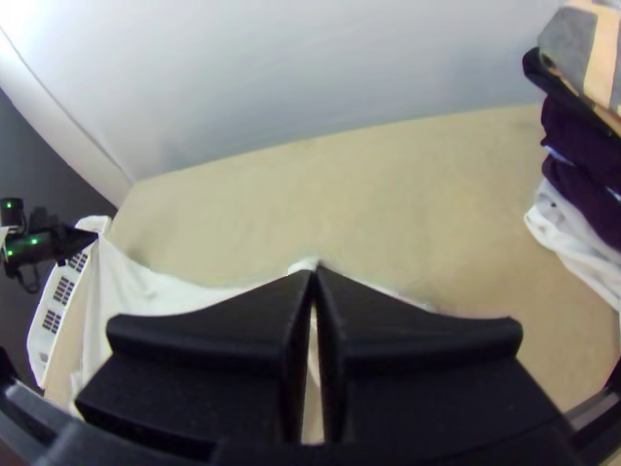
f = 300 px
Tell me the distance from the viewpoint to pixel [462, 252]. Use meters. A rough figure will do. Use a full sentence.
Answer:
The distance between the lens and pixel [462, 252] is 0.23 m.
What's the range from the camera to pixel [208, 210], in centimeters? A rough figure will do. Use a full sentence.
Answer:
The range from the camera to pixel [208, 210] is 46 cm.
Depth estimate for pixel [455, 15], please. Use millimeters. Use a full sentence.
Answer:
Pixel [455, 15] is at a depth of 294 mm.
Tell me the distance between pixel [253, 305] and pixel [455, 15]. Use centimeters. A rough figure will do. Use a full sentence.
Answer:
Between pixel [253, 305] and pixel [455, 15], the distance is 45 cm.
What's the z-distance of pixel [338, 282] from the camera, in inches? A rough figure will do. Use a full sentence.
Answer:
Measured from the camera, pixel [338, 282] is 3 in away.
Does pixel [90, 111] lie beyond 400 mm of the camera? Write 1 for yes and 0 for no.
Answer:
1
